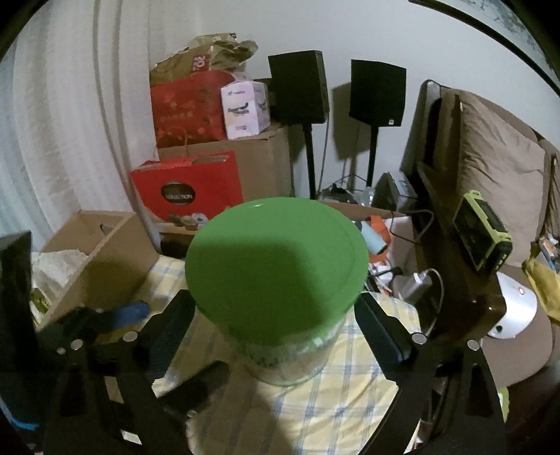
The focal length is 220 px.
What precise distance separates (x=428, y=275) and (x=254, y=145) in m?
0.519

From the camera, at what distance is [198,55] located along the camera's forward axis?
40.7 centimetres

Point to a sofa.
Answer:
(496, 168)

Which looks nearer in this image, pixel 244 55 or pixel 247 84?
pixel 247 84

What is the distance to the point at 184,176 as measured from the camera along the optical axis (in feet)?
1.673

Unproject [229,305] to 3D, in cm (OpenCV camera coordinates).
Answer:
(-2.0, 3.2, 8.9)

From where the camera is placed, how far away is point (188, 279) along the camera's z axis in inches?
3.99

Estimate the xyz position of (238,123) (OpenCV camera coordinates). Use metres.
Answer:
(-0.099, -0.299, 0.536)

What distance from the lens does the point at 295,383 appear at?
0.165 m

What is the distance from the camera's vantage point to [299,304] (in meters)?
0.087

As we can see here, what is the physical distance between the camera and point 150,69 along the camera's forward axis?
43.7cm

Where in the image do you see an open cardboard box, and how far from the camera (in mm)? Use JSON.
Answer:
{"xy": [94, 252], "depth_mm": 197}

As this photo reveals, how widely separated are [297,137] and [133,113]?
634mm

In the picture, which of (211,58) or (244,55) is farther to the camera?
(244,55)

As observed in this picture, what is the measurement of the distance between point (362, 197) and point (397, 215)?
151 millimetres

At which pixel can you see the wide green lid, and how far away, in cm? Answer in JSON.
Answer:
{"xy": [276, 265], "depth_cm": 10.4}

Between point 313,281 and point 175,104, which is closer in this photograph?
point 313,281

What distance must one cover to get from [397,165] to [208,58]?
0.837m

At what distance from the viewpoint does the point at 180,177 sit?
0.512 metres

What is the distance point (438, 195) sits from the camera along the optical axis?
18.56 inches
